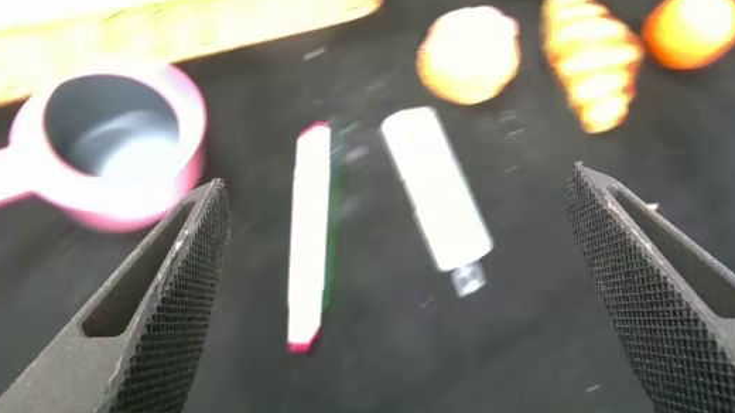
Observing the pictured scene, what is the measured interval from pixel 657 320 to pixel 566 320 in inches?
11.09

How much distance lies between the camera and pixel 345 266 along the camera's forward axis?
0.313 meters

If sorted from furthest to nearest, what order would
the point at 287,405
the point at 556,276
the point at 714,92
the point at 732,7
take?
the point at 714,92
the point at 732,7
the point at 556,276
the point at 287,405

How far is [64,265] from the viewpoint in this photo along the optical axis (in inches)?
10.46

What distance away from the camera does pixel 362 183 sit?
34.1cm

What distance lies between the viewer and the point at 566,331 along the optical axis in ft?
1.115

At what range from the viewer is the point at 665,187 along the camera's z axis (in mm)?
425

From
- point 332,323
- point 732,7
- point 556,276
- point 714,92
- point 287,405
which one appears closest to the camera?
point 287,405

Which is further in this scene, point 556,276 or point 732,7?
point 732,7

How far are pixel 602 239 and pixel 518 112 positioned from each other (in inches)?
12.98

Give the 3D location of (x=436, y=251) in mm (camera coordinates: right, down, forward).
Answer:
(50, 32, 335)

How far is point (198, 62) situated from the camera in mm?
340

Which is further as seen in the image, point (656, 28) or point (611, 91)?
point (656, 28)

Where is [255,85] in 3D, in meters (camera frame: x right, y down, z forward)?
(-0.086, -0.092, 0.346)

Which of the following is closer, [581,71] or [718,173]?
[581,71]

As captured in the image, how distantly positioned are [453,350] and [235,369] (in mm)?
143

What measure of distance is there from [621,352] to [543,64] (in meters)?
0.267

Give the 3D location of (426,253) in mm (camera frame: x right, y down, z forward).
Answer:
(42, 34, 333)

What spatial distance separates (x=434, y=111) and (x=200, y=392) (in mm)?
272

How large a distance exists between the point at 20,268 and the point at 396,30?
1.091ft

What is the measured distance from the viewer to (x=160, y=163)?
0.303 meters

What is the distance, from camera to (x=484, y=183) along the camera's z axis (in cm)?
37.1

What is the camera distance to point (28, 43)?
0.258 m
